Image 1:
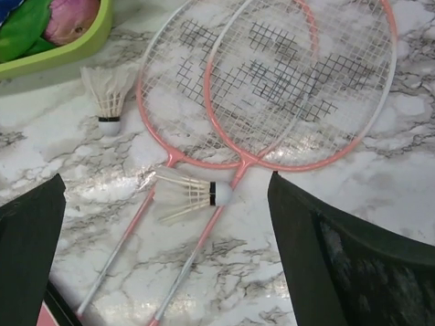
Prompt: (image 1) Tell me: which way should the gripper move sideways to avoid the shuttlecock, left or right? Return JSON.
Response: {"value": "right"}

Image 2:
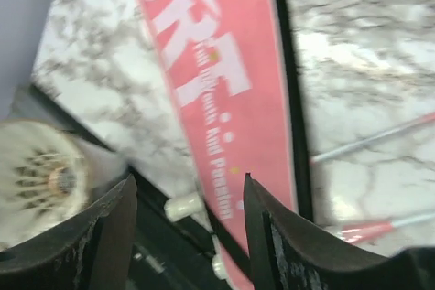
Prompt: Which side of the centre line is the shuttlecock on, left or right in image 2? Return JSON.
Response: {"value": "left"}

